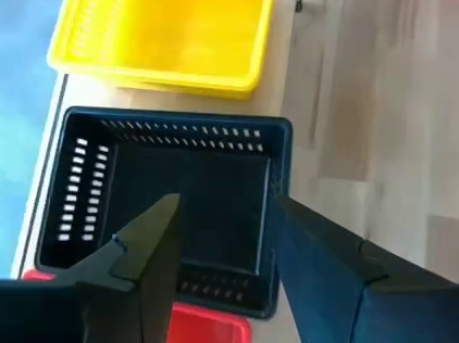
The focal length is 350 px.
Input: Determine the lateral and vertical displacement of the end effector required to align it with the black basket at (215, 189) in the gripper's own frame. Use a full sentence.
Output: To center the black basket at (215, 189) on the tool axis, the gripper moves 2 millimetres right and 77 millimetres down.
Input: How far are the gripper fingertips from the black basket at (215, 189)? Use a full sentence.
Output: The black basket at (215, 189) sits 190 millimetres from the gripper's fingertips.
